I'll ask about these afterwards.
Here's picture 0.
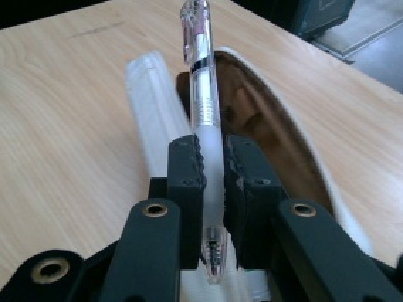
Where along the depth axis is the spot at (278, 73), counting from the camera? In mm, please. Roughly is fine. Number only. 408
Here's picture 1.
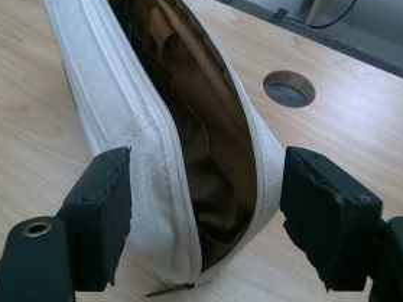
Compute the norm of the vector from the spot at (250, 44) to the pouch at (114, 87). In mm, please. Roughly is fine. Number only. 241
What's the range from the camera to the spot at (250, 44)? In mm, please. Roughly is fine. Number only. 333
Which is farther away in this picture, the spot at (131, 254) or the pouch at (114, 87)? spot at (131, 254)
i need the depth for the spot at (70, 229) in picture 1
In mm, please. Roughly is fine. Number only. 68
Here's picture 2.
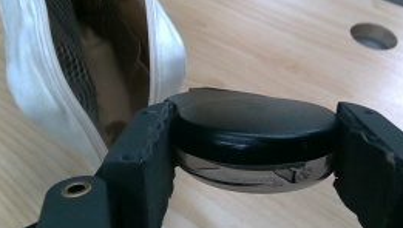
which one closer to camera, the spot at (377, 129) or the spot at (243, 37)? spot at (377, 129)
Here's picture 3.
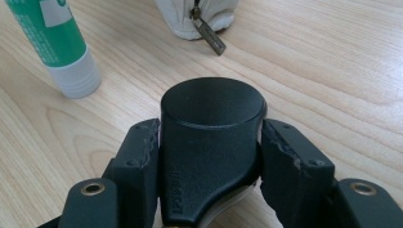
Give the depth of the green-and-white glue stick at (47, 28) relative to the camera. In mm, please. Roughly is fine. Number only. 128
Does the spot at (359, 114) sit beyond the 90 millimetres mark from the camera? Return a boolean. true
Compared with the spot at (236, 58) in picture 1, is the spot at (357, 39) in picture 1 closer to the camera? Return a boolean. false
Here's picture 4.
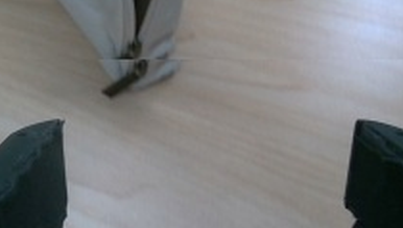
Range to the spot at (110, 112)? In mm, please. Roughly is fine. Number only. 229
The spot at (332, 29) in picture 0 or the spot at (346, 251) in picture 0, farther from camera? spot at (332, 29) in picture 0
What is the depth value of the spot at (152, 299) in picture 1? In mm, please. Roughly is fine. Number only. 187
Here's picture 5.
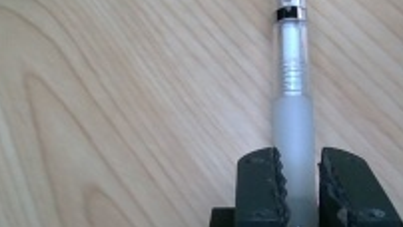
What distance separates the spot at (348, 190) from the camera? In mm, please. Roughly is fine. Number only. 77
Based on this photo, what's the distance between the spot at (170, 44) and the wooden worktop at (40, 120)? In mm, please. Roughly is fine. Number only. 47
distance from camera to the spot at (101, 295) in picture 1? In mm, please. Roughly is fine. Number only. 185
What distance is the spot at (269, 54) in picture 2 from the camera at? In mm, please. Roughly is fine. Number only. 320
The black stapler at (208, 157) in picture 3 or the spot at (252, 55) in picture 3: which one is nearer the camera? black stapler at (208, 157) in picture 3
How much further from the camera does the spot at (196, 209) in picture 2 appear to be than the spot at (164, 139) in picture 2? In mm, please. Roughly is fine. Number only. 129
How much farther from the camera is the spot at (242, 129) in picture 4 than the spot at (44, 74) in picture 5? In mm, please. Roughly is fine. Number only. 73
